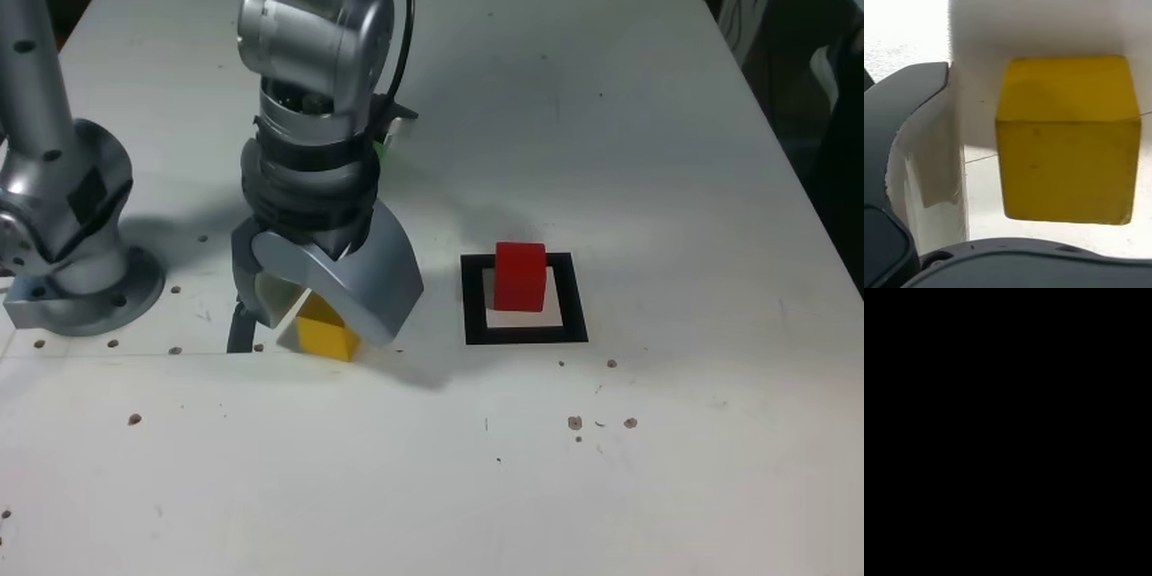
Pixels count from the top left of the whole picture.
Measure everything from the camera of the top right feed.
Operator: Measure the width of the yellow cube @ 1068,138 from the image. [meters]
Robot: 0.040
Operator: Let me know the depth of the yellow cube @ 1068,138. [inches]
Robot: 4.8
